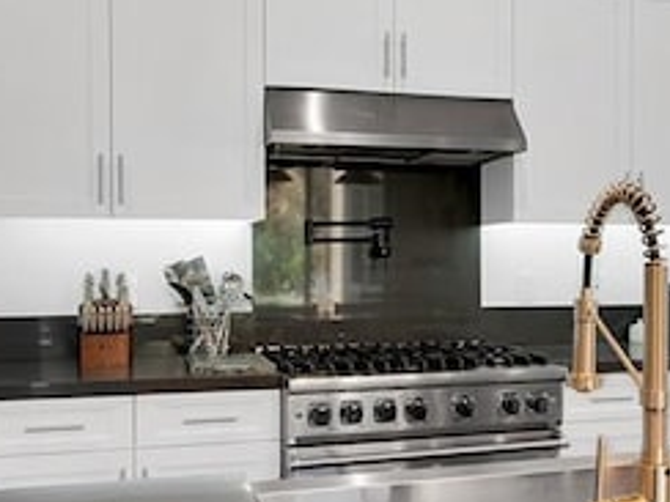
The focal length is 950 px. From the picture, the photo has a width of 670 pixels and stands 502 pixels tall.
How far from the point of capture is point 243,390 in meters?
2.99

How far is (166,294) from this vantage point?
142 inches

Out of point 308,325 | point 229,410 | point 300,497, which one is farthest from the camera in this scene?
point 308,325

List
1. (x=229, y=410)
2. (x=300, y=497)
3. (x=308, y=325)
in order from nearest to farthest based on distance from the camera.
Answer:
(x=300, y=497)
(x=229, y=410)
(x=308, y=325)

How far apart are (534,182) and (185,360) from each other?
1.45 metres

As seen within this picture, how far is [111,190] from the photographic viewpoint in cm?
325

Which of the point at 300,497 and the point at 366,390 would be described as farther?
the point at 366,390

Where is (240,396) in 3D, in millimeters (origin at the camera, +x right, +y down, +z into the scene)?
(-290, 455, 2993)

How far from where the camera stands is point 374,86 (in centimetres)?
344

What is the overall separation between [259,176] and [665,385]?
7.72 feet

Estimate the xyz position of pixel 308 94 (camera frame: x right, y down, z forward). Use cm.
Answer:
(-8, -55, 338)

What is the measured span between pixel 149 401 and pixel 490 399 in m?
1.11

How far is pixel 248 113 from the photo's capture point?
3344 mm

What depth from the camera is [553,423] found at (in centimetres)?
323

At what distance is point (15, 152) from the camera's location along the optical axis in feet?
10.5

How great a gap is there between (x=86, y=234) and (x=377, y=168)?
3.74 feet

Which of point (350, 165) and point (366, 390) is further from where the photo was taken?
point (350, 165)

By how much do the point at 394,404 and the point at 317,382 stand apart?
0.27 m

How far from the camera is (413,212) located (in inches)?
152

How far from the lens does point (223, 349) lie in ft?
11.2

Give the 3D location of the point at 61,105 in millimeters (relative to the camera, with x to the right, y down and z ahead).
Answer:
(-892, -477, 3226)

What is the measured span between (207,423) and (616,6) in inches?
88.2
